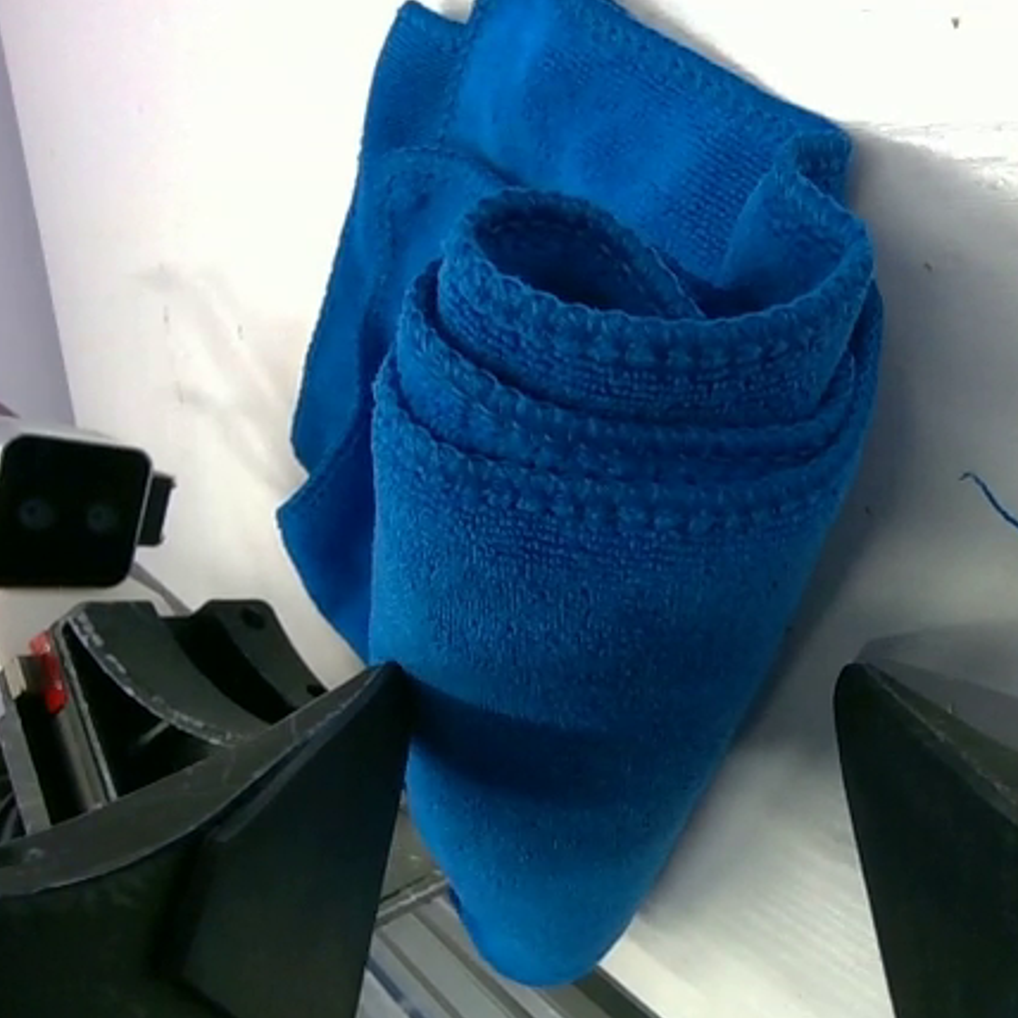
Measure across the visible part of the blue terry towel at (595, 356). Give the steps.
Real span ≈ 15.6 cm
Endpoints: (463, 915), (670, 41)
Span in the image = √((670 - 463)² + (915 - 41)²) = 898 px
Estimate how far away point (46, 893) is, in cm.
6.1
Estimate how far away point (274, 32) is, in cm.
26.5
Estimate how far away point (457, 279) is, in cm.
9.6
